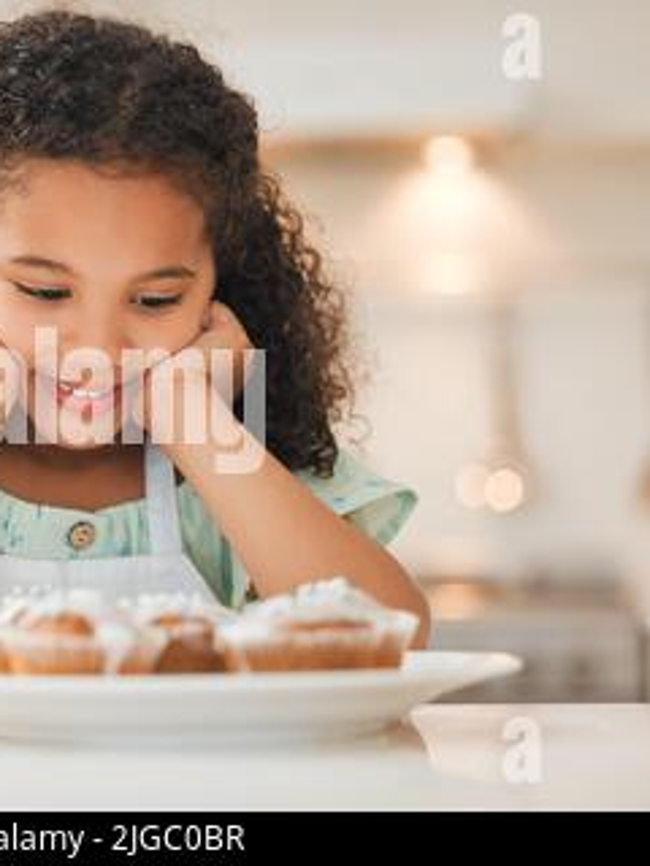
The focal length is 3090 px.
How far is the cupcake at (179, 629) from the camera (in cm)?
109.5
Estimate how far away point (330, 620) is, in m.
1.084
